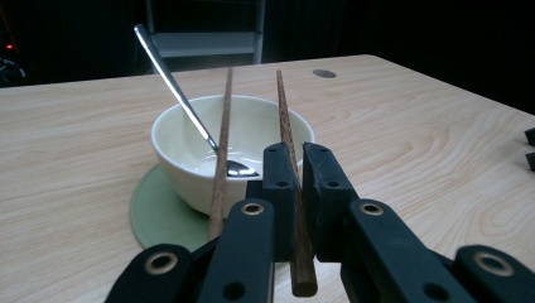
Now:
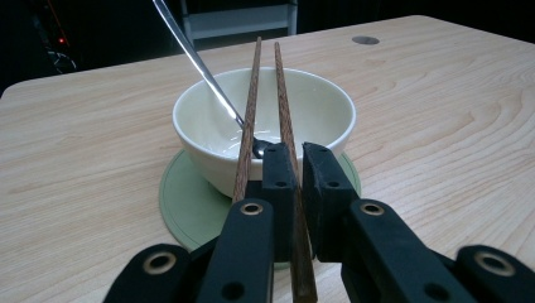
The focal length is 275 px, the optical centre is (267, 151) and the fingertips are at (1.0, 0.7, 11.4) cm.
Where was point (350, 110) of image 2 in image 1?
[309, 136]
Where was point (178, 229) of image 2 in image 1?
[150, 242]
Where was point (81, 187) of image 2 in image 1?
[45, 202]
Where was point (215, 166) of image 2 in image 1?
[190, 182]
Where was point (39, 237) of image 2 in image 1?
out of view
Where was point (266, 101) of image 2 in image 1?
[237, 127]
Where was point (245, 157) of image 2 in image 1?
[221, 174]
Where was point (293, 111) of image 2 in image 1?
[261, 137]
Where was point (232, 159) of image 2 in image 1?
[208, 176]
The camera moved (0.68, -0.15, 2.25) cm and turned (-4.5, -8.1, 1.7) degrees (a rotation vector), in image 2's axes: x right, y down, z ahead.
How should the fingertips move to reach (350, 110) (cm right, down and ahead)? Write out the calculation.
In image 1: (309, 136)
Lens distortion: small
Corrected for the turn = (309, 136) rotated by (4.5, 8.1, -1.7) degrees = (350, 111)
Shift in y = 111 - 110 = 1 px, too small to triangulate
Depth ≈ 18.3 cm
Right of the camera = (x - centre x) × depth / focal length = (350 - 267) × 18.3 / 275 = 5.5 cm
Down from the camera = (y - centre y) × depth / focal length = (110 - 151) × 18.3 / 275 = -2.7 cm
From the fingertips = (right, down, depth) - fingertips = (5.5, -2.7, 18.3) - (1.0, 0.7, 11.4) = (4.5, -3.4, 6.9) cm
Is that point where the fingertips would close? no
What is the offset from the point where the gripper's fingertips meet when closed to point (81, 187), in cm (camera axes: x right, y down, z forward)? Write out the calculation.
In image 1: (45, 202)
Lens distortion: small
Corrected for the turn = (45, 202) rotated by (4.5, 8.1, -1.7) degrees = (106, 182)
Shift in x = 106 - 81 = 25 px
Pixels from centre = 106 - 267 = -161 px
Depth = (focal length × move right - pixels from centre × move ahead) / shift = (275 × 0.68 - (-161) × 2.25) / 25 = (187 - (-362.25)) / 25 = 549.25 / 25 = 22.0 cm
Right of the camera ≈ -15.1 cm
Down from the camera ≈ 2.9 cm
From the fingertips = (right, down, depth) - fingertips = (-15.1, 2.9, 22.0) - (1.0, 0.7, 11.4) = (-16.1, 2.2, 10.6) cm
Is that point where the fingertips would close? no
